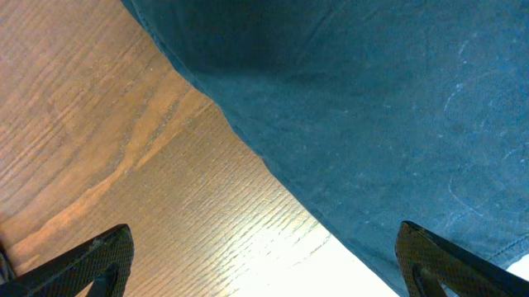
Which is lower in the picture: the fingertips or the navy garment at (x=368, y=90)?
The fingertips.
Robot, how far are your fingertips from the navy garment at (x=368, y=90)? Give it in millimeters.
175 mm.
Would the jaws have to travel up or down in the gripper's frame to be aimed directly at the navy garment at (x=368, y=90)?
Up.
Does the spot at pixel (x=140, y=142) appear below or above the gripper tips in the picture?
Above.
